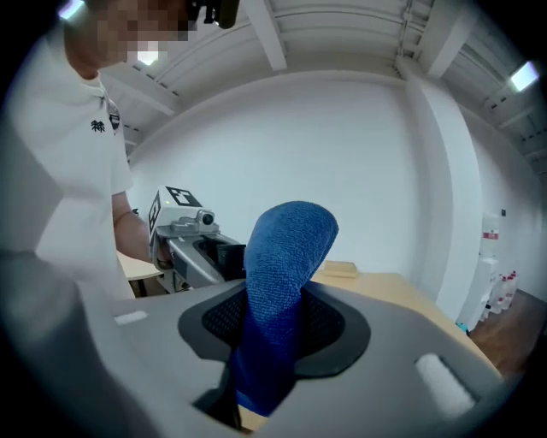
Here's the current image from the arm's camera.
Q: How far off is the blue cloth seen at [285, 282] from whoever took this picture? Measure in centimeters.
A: 8.4 centimeters
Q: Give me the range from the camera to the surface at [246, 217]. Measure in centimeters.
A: 113.2 centimeters
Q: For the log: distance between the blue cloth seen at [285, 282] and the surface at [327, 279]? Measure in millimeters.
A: 906 millimeters
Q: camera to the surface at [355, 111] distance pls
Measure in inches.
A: 33.0 inches
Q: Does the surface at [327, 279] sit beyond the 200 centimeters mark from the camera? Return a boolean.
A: false
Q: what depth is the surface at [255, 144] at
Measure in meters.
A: 1.093 meters
